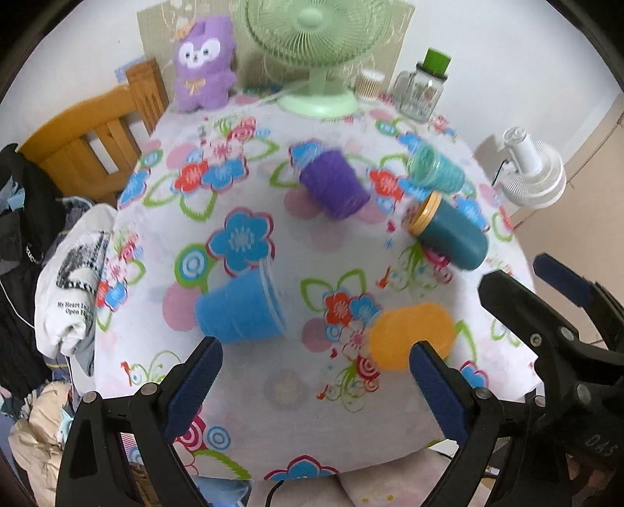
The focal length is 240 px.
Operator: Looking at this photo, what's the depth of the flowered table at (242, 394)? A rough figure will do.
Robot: 217 millimeters.
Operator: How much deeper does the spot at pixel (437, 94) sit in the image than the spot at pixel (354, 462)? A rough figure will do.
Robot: 162 millimeters.
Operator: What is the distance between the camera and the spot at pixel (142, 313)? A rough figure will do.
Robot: 233 millimeters.
